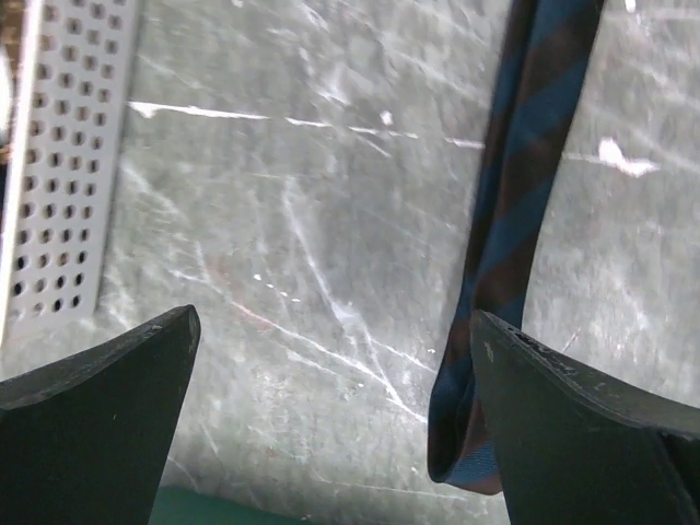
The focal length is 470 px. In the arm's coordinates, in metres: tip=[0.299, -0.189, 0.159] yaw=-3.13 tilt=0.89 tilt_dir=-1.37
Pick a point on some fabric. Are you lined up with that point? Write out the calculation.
Fabric: at (551, 24)
Going straight down, the gripper lands at: (395, 289)
Error right in the image: about 0.086 m
Error up in the image: about 0.149 m
Image right, in the arm's axes = (cos(yaw), sin(yaw)) = (cos(-3.13), sin(-3.13)) = (-1.000, -0.012)
Image up, in the arm's axes = (-sin(yaw), cos(yaw)) = (0.012, -1.000)
Move = error right * image right + error up * image up = 0.086 * (-1.000, -0.012) + 0.149 * (0.012, -1.000) = (-0.084, -0.150) m
Target = tip + move = (0.299, -0.189) + (-0.084, -0.150) = (0.215, -0.339) m
Length of the move = sqrt((-0.084)^2 + (-0.150)^2) = 0.172 m
Lined up (within 0.02 m)? 0.172 >= 0.02, so no
